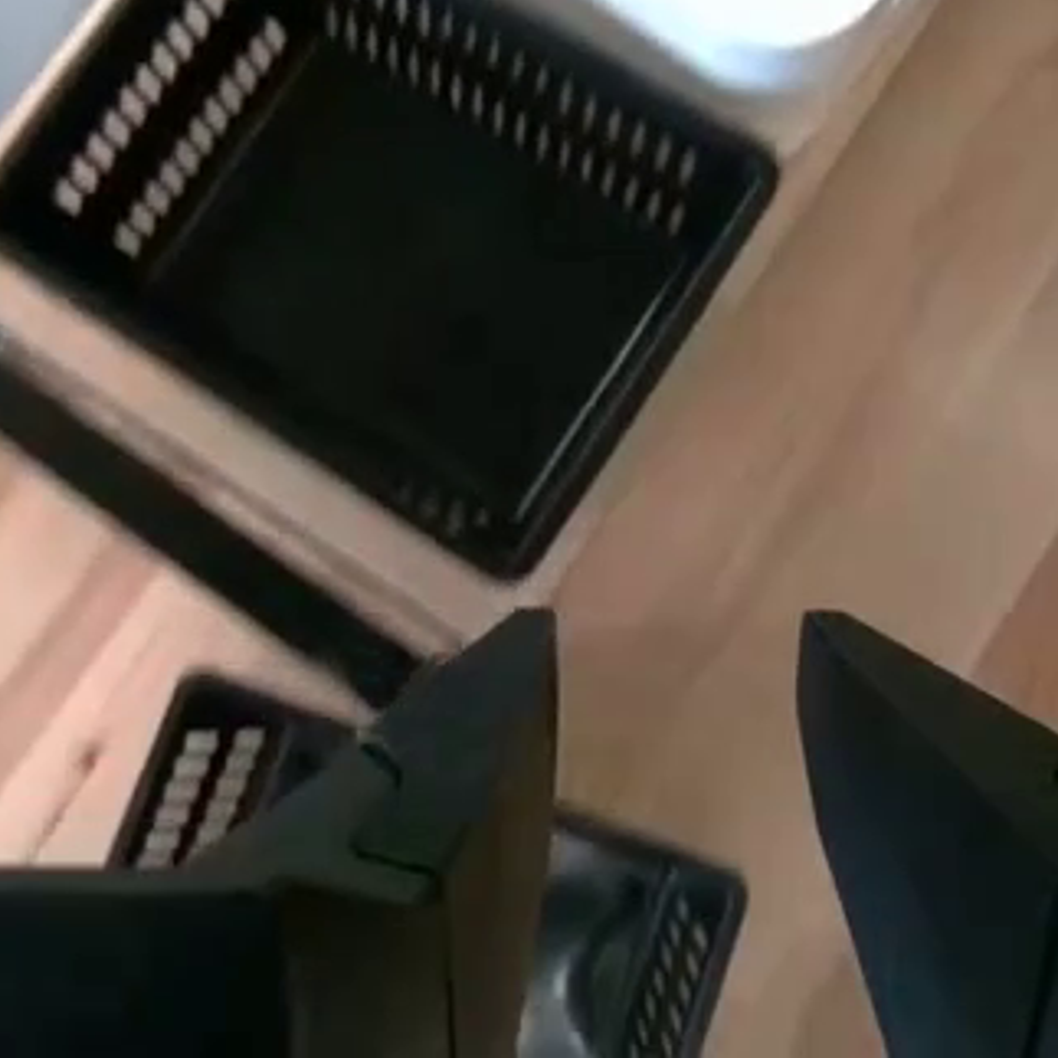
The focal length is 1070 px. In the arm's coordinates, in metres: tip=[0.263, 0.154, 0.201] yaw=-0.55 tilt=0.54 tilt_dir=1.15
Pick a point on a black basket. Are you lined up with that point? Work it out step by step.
Black basket: at (371, 201)
Where the gripper would land: (690, 674)
Gap right in the image ≈ -0.089 m
Gap up in the image ≈ 0.134 m
Image right, in the arm's axes = (cos(yaw), sin(yaw)) = (cos(-0.55), sin(-0.55)) = (0.853, -0.523)
Image up, in the arm's axes = (-sin(yaw), cos(yaw)) = (0.523, 0.853)
Move = gap right × image right + gap up × image up = -0.089 × (0.853, -0.523) + 0.134 × (0.523, 0.853) = (-0.006, 0.161) m
Target = tip + move = (0.263, 0.154) + (-0.006, 0.161) = (0.257, 0.315) m
Distance to move = √((-0.006)² + 0.161²) = 0.161 m
Lined up (within 0.02 m)? 0.161 ≥ 0.02, so no
